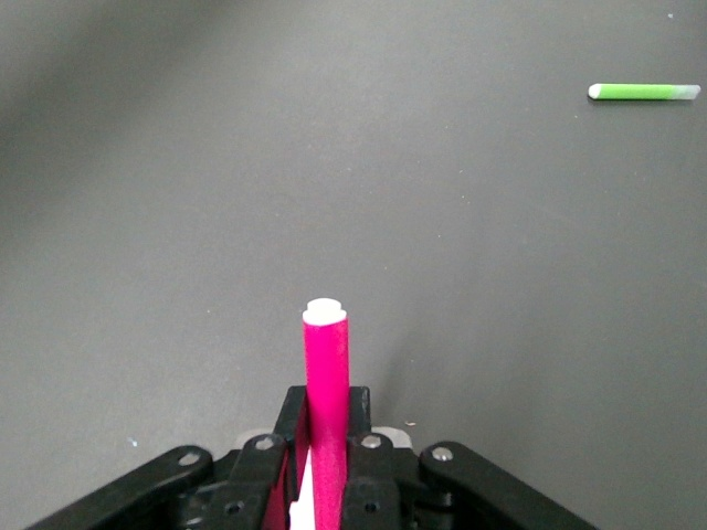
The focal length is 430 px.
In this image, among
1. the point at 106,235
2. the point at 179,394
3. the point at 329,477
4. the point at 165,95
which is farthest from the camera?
the point at 165,95

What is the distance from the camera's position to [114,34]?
428mm

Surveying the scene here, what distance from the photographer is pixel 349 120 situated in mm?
427

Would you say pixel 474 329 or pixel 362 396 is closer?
pixel 362 396

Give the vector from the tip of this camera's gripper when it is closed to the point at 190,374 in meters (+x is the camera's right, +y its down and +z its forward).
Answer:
(-0.119, 0.020, 0.168)

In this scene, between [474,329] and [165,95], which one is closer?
[474,329]

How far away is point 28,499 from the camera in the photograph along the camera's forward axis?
294 mm

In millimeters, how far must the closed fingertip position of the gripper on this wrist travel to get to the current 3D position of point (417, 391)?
197

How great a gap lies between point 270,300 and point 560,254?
0.897 feet

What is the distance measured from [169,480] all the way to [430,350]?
28.1cm

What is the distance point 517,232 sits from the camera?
1.339 ft

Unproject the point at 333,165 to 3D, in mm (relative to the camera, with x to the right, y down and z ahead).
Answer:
(-23, -100, 408)

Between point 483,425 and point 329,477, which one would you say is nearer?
point 329,477

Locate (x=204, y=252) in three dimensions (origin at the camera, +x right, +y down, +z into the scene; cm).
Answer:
(-13.0, -1.5, 36.6)

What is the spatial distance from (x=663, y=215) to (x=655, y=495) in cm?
26.4

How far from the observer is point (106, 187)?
375 millimetres

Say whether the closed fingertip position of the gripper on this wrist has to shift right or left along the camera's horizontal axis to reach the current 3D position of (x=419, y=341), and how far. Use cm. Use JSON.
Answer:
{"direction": "right", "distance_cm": 6.3}

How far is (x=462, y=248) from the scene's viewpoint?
1.298 ft

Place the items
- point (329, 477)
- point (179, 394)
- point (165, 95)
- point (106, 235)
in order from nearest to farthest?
1. point (329, 477)
2. point (179, 394)
3. point (106, 235)
4. point (165, 95)

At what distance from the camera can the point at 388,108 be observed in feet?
1.435

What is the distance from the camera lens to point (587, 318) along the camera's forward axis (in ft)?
1.270

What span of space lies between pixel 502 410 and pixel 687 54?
497 mm

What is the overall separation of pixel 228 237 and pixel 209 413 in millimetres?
145

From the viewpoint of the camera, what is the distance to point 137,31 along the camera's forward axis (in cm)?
43.3

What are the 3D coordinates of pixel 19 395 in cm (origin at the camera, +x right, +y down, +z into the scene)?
(-25.0, 9.3, 31.4)

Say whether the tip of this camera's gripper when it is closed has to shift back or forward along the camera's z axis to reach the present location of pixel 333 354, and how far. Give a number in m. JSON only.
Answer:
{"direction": "back", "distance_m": 0.019}

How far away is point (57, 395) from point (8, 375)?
0.132 feet
